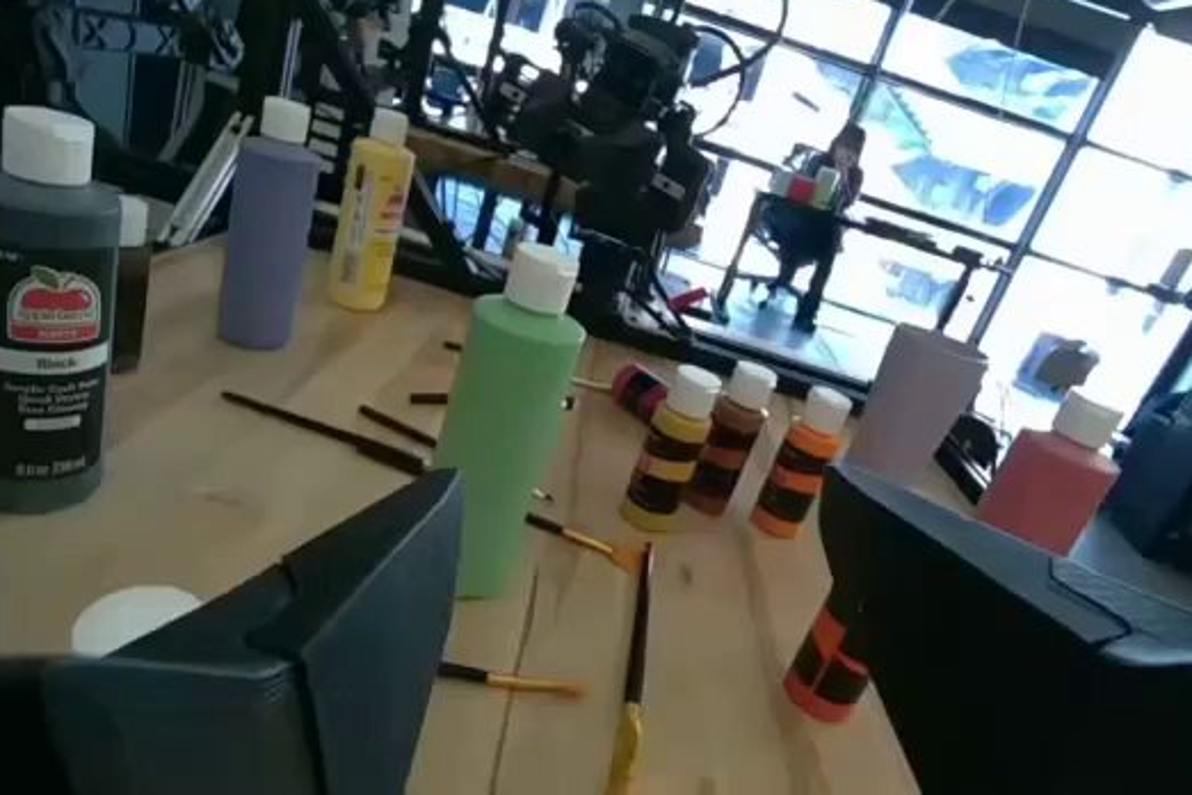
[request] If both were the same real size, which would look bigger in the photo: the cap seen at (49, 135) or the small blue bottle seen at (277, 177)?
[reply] the cap
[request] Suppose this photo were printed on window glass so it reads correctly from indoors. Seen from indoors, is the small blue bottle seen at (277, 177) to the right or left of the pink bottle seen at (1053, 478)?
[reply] left
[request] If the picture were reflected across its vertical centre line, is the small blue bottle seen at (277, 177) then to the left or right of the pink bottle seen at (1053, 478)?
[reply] right
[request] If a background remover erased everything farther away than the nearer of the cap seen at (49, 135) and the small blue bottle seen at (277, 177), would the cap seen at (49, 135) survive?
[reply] yes
